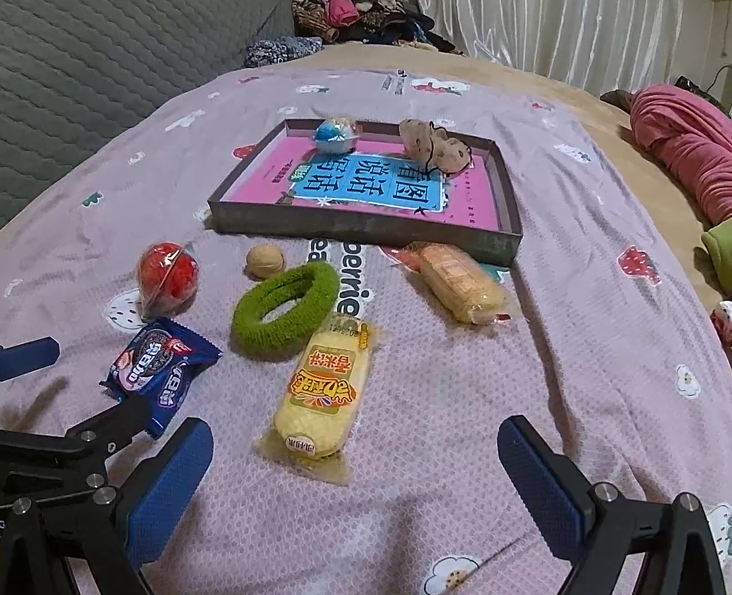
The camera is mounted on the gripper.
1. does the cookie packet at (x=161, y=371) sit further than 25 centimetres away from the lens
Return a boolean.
False
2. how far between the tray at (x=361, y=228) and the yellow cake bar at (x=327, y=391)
17.4 centimetres.
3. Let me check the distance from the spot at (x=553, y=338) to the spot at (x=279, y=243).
25.2 centimetres.
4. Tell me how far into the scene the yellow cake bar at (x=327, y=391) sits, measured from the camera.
17.5 centimetres.
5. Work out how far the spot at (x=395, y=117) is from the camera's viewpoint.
51.3 centimetres.
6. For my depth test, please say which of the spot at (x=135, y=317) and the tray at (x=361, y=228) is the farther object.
The tray at (x=361, y=228).
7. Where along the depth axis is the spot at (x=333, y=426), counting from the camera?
16.2 centimetres.
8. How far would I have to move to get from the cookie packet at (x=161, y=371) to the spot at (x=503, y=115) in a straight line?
69.2 centimetres.
